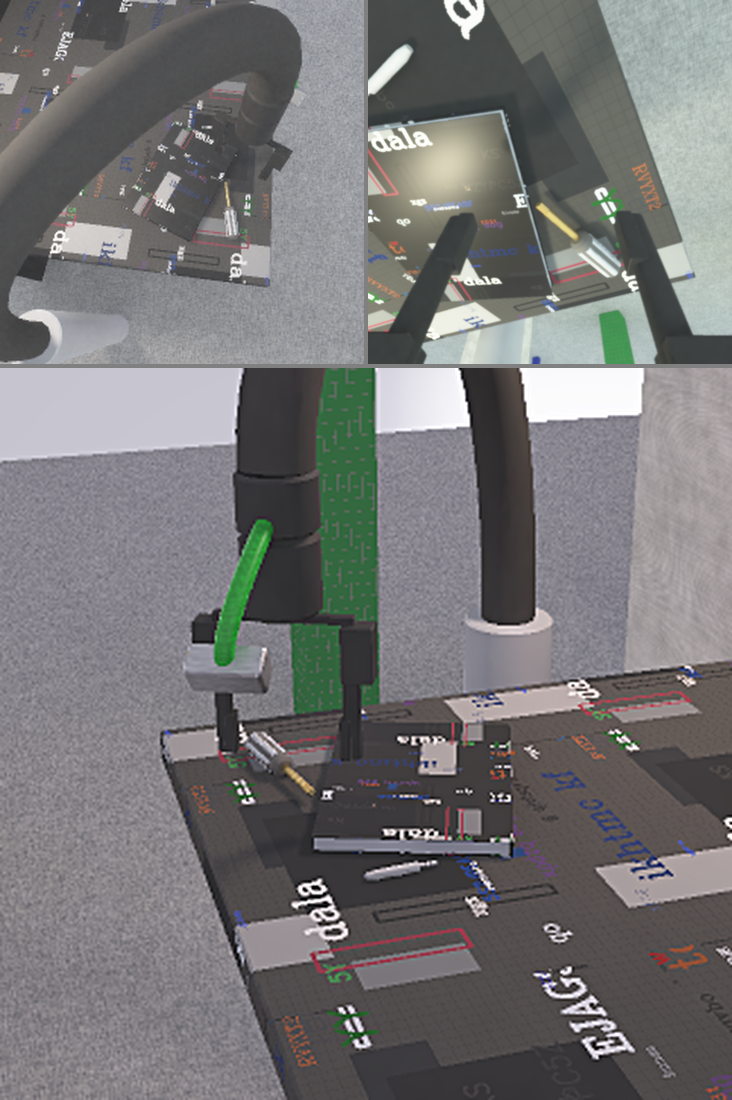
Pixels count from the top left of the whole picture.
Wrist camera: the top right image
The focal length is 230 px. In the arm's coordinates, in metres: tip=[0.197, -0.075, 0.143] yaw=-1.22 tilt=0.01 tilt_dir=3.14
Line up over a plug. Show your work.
Plug: at (386, 72)
Going straight down, the gripper lands at: (548, 167)
Offset right in the image ~ -0.091 m
Offset up in the image ~ 0.072 m
Image right, in the arm's axes = (cos(yaw), sin(yaw)) = (cos(-1.22), sin(-1.22)) = (0.344, -0.939)
Image up, in the arm's axes = (-sin(yaw), cos(yaw)) = (0.939, 0.344)
Move = offset right * image right + offset up * image up = -0.091 * (0.344, -0.939) + 0.072 * (0.939, 0.344) = (0.036, 0.110) m
Goal = tip + move = (0.197, -0.075) + (0.036, 0.110) = (0.233, 0.035) m
Distance to move = sqrt(0.036**2 + 0.110**2) = 0.116 m
Lined up to begin with (within 0.02 m)? 0.116 >= 0.02, so no
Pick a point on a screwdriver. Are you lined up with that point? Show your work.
Screwdriver: at (587, 246)
Going straight down, the gripper lands at: (548, 167)
Offset right in the image ~ 0.030 m
Offset up in the image ~ -0.070 m
Image right, in the arm's axes = (cos(yaw), sin(yaw)) = (cos(-1.22), sin(-1.22)) = (0.344, -0.939)
Image up, in the arm's axes = (-sin(yaw), cos(yaw)) = (0.939, 0.344)
Move = offset right * image right + offset up * image up = 0.030 * (0.344, -0.939) + (-0.070) * (0.939, 0.344) = (-0.055, -0.052) m
Goal = tip + move = (0.197, -0.075) + (-0.055, -0.052) = (0.142, -0.127) m
Distance to move = sqrt((-0.055)**2 + (-0.052)**2) = 0.076 m
Lined up (within 0.02 m)? 0.076 >= 0.02, so no
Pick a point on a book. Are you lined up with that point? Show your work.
Book: at (438, 187)
Going straight down, the gripper lands at: (548, 167)
Offset right in the image ~ -0.084 m
Offset up in the image ~ -0.008 m
Image right, in the arm's axes = (cos(yaw), sin(yaw)) = (cos(-1.22), sin(-1.22)) = (0.344, -0.939)
Image up, in the arm's axes = (-sin(yaw), cos(yaw)) = (0.939, 0.344)
Move = offset right * image right + offset up * image up = -0.084 * (0.344, -0.939) + (-0.008) * (0.939, 0.344) = (-0.036, 0.076) m
Goal = tip + move = (0.197, -0.075) + (-0.036, 0.076) = (0.161, 0.001) m
Distance to move = sqrt((-0.036)**2 + 0.076**2) = 0.084 m
Lined up (within 0.02 m)? 0.084 >= 0.02, so no
